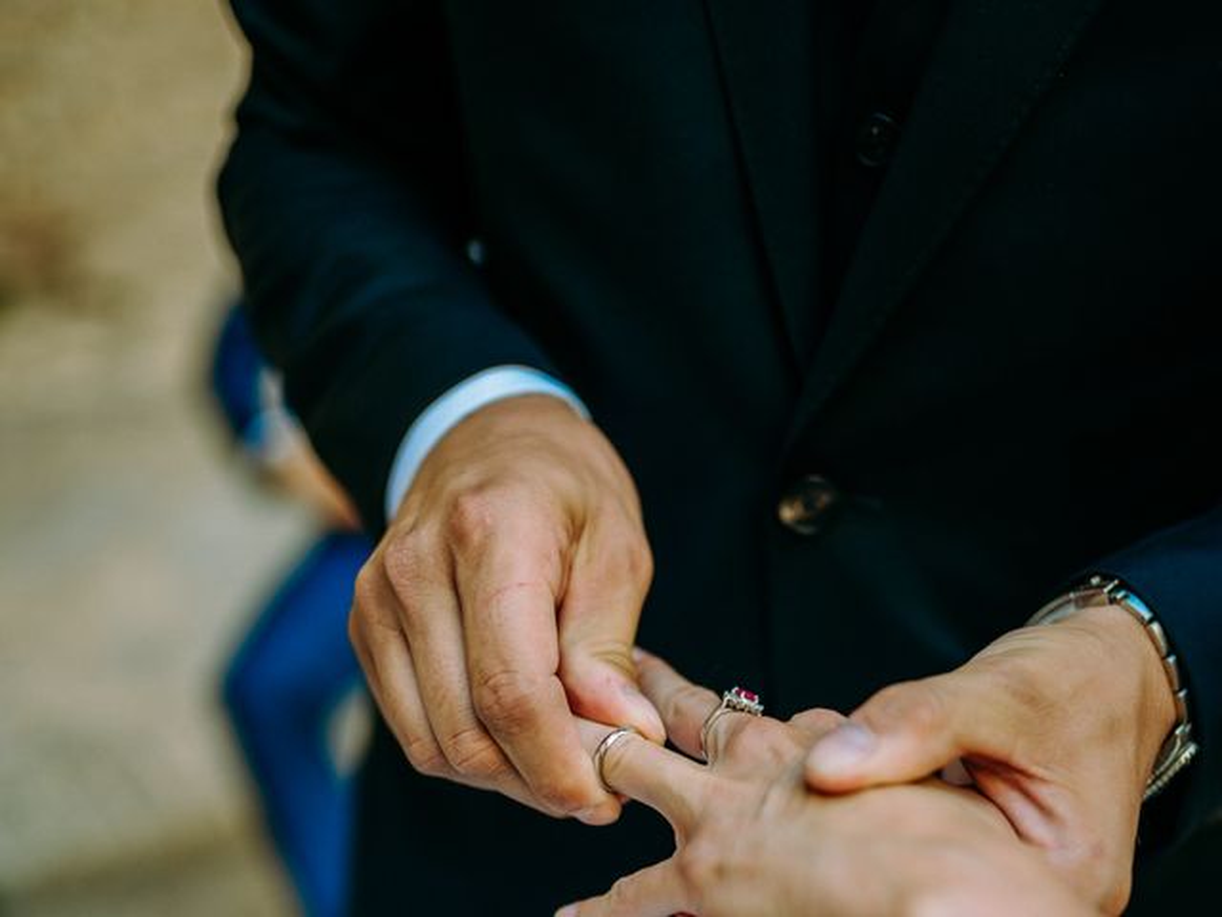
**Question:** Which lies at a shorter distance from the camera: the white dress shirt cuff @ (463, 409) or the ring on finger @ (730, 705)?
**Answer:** Going with the ring on finger.

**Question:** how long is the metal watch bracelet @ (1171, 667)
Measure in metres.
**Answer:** It's 0.065 metres long.

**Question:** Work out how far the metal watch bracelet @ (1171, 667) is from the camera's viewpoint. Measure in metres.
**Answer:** Roughly 0.562 metres from the viewpoint.

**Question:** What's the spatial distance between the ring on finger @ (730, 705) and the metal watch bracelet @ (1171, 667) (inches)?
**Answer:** Close to 5.4 inches.

